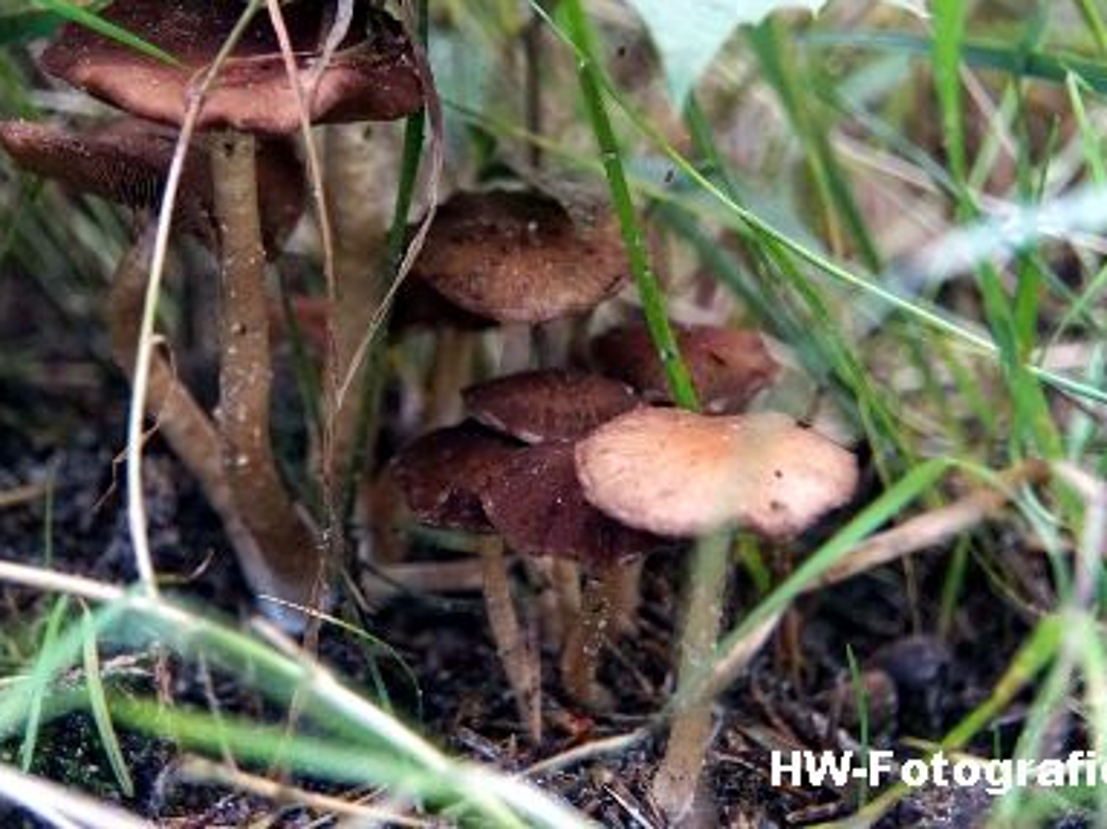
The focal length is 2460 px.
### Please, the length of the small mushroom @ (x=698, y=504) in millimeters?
40 mm

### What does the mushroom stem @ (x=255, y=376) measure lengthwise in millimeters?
56 mm

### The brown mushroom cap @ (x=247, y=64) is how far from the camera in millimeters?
253 mm

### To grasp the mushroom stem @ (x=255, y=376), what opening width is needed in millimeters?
6 mm

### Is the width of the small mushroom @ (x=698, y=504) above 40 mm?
no

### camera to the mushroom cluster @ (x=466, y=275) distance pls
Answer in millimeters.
277 mm

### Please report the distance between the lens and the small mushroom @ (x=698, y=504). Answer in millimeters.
234 mm

